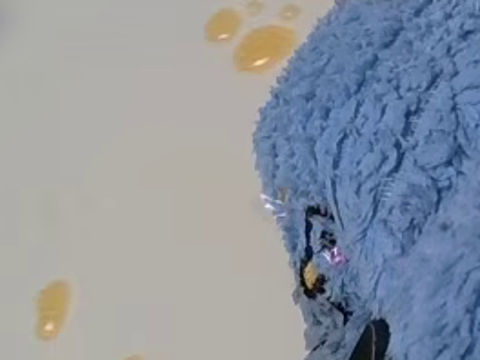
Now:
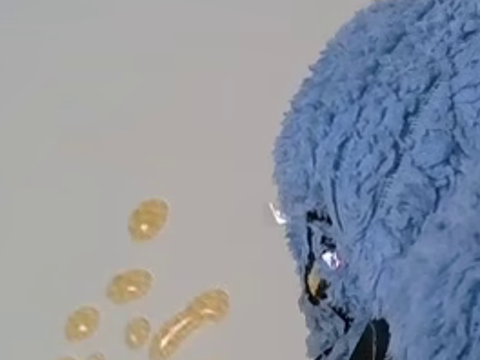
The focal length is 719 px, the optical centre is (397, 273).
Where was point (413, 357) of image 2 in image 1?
moved
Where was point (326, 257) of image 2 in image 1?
moved
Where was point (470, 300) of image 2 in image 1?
moved
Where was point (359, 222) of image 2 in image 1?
moved
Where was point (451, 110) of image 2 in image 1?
moved
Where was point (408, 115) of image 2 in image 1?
moved
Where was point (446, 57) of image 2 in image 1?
moved
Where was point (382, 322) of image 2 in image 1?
on the gripper
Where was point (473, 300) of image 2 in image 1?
moved
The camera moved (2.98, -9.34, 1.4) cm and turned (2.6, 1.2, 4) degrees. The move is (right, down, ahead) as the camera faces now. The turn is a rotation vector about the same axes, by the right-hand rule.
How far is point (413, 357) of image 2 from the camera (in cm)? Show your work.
Match in image 1: it moved, so can't triangulate
Depth by eye ≈ 8.8 cm
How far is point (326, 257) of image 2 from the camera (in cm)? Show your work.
Match in image 1: it moved, so can't triangulate
Depth by eye ≈ 11.7 cm
